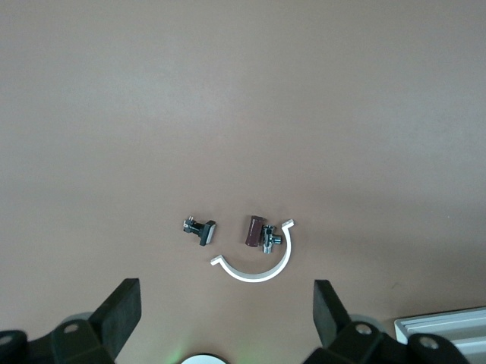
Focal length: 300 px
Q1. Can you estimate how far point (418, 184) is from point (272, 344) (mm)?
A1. About 486 millimeters.

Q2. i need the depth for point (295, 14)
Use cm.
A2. 56.6 centimeters.

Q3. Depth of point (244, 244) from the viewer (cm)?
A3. It's 64.8 centimeters away.

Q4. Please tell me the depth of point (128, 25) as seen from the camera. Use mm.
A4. Approximately 586 millimeters.

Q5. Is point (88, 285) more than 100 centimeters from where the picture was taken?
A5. no

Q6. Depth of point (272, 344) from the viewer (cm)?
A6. Its depth is about 68.6 centimeters.

